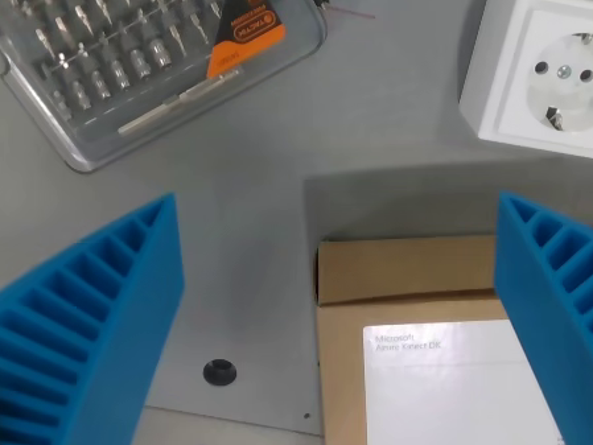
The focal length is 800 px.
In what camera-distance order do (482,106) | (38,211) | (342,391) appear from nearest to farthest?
(482,106)
(342,391)
(38,211)

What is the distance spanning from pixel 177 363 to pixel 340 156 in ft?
0.49

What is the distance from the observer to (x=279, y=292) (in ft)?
1.37

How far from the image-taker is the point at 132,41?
1.125ft

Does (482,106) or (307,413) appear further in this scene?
(307,413)

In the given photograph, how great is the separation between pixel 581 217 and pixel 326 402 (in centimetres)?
15.5

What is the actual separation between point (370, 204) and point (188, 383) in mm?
146

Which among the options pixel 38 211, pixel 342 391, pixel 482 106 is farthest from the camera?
pixel 38 211

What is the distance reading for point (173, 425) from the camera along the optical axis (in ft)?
1.50

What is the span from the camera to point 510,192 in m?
0.39

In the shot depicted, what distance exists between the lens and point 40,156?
15.23 inches

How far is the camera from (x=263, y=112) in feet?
1.23

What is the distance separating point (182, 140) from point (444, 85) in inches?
4.94

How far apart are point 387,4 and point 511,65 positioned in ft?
0.22

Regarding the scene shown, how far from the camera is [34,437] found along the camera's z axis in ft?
0.32

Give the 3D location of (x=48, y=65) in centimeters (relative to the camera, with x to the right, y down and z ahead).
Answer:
(-10.6, -6.8, 35.0)

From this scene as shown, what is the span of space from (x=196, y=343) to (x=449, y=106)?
184mm

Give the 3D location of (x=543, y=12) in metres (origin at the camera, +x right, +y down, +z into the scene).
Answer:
(0.094, -0.080, 0.300)

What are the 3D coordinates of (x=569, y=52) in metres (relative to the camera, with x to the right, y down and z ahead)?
(0.111, -0.069, 0.319)

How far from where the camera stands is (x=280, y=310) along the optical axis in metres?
0.42

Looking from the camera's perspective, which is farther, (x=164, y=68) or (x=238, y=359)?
(x=238, y=359)

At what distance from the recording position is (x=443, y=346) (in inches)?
13.91
